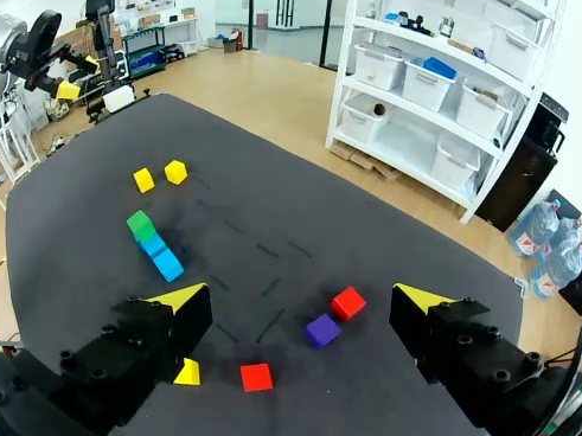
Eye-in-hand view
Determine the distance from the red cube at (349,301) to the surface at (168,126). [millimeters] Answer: 603 mm or so.
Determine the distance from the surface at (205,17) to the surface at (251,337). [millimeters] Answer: 4288 mm or so.
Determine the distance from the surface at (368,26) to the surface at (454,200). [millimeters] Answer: 1178 mm or so.
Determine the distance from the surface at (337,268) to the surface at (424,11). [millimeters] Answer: 1754 mm or so.
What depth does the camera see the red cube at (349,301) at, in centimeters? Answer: I'd estimate 29.0 cm.
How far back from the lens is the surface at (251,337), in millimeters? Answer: Approximately 286 mm.
